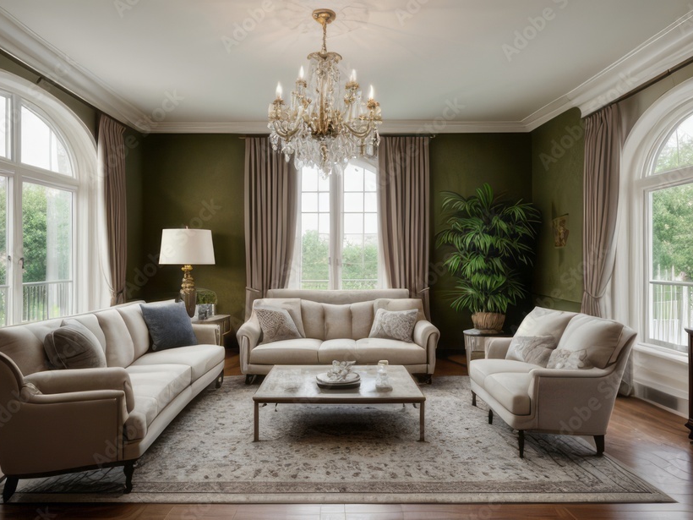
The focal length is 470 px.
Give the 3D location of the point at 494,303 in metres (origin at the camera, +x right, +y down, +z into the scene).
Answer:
(1.68, 0.50, 5.24)

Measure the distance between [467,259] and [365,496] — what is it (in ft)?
11.2

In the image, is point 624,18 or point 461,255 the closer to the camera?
point 624,18

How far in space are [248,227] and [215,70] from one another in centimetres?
206

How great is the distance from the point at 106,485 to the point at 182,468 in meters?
0.39

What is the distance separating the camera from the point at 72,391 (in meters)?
2.57

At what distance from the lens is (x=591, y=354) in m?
2.91

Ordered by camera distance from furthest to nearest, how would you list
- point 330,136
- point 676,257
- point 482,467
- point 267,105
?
point 267,105 → point 676,257 → point 330,136 → point 482,467

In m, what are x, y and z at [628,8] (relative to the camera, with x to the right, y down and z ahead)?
(1.86, -1.66, 3.04)

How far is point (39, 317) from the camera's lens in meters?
4.33

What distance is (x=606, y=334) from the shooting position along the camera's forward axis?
9.59 feet

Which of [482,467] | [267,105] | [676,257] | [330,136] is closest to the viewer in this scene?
[482,467]

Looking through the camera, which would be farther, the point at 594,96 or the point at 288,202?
the point at 288,202

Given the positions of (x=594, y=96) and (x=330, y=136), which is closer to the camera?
(x=330, y=136)

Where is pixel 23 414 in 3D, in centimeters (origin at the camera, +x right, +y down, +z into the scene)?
(-162, 77, 237)

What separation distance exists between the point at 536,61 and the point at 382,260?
2.80 metres

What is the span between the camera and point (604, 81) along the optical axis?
424 cm

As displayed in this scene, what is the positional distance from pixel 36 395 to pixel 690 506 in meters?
3.34

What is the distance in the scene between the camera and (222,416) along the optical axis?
3.65 m

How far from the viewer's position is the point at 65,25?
337 centimetres

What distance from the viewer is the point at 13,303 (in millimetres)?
3962

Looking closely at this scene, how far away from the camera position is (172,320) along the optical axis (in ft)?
13.6

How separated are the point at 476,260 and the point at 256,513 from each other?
3711mm
